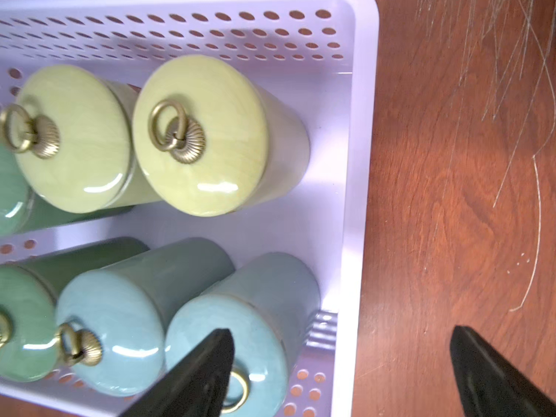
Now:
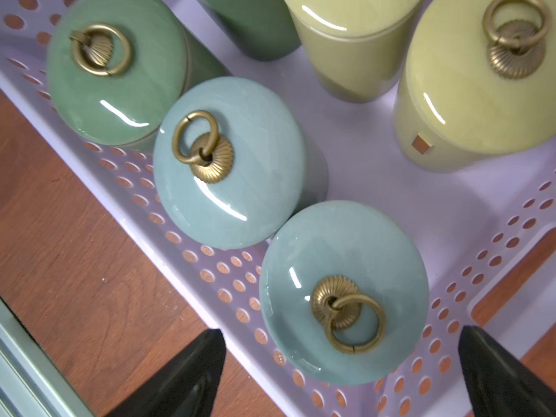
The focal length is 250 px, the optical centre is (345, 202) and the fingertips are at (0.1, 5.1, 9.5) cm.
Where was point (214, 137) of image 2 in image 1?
[75, 336]
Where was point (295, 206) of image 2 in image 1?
[160, 322]
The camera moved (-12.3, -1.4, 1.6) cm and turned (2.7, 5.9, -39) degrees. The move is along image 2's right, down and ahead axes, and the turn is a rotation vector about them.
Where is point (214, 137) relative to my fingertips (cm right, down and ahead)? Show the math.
Match in image 1: (75, 336)
Lens distortion: small
Corrected for the turn = (75, 336) rotated by (-2.7, -5.9, 39) degrees = (-24, 128)
Shift in x = -24 − 214 = -238 px
Pixels from centre = -24 − 345 = -369 px
Depth = (focal length × move right − pixels from centre × move ahead) / shift = (250 × (-12.3) − (-369) × 1.6) / (-238) = (-3075 − (-590.4)) / (-238) = -2484.6 / (-238) = 10.4 cm
Right of the camera = (x − centre x) × depth / focal length = (214 − 345) × 10.4 / 250 = -5.4 cm
Down from the camera = (y − centre y) × depth / focal length = (137 − 202) × 10.4 / 250 = -2.7 cm
From the fingertips = (right, down, depth) − fingertips = (-5.4, -2.7, 10.4) − (0.1, 5.1, 9.5) = (-5.5, -7.8, 0.9) cm
Between the fingers? no
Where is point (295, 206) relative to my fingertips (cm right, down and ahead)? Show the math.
Match in image 1: (160, 322)
Lens distortion: small
Corrected for the turn = (160, 322) rotated by (-2.7, -5.9, 39) degrees = (72, 179)
Shift in x = 72 − 295 = -223 px
Pixels from centre = 72 − 345 = -273 px
Depth = (focal length × move right − pixels from centre × move ahead) / shift = (250 × (-12.3) − (-273) × 1.6) / (-223) = (-3075 − (-436.8)) / (-223) = -2638.2 / (-223) = 11.8 cm
Right of the camera = (x − centre x) × depth / focal length = (295 − 345) × 11.8 / 250 = -2.4 cm
Down from the camera = (y − centre y) × depth / focal length = (206 − 202) × 11.8 / 250 = 0.2 cm
From the fingertips = (right, down, depth) − fingertips = (-2.4, 0.2, 11.8) − (0.1, 5.1, 9.5) = (-2.5, -4.9, 2.3) cm
Between the fingers? no
